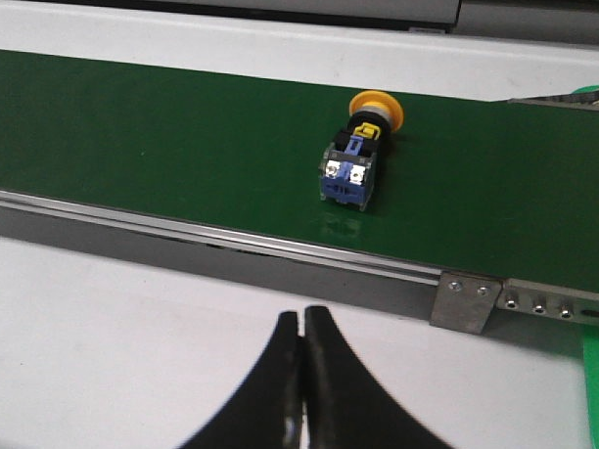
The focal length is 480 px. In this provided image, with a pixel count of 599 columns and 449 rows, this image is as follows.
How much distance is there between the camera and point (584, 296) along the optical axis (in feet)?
0.86

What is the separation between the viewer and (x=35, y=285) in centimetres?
37.8

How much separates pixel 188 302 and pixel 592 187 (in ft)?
0.93

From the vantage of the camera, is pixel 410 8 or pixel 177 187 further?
pixel 410 8

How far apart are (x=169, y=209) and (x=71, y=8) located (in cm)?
44.3

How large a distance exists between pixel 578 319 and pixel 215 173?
0.789ft

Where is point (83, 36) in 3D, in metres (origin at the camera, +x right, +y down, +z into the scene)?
(-0.258, -0.225, 0.577)

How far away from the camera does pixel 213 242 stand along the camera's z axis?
12.68 inches

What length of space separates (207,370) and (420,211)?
176mm

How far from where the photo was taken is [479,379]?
0.31 m

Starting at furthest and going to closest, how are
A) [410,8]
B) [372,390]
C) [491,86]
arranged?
1. [410,8]
2. [491,86]
3. [372,390]

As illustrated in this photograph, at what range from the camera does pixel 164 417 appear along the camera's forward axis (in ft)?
1.03

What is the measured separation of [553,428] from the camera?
0.952ft

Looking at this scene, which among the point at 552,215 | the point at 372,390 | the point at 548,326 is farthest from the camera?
the point at 548,326

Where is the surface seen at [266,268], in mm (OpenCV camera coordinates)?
(-23, 31, 339)

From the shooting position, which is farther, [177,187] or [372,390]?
[177,187]

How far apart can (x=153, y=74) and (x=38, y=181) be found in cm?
12.8

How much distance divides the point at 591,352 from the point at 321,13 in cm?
42.5

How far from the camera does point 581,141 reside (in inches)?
12.80

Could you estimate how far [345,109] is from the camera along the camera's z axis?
361 millimetres

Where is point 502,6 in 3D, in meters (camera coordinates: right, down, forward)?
(0.203, -0.218, 0.482)

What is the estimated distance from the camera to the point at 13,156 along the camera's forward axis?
0.36 m

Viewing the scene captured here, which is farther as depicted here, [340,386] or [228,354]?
[228,354]
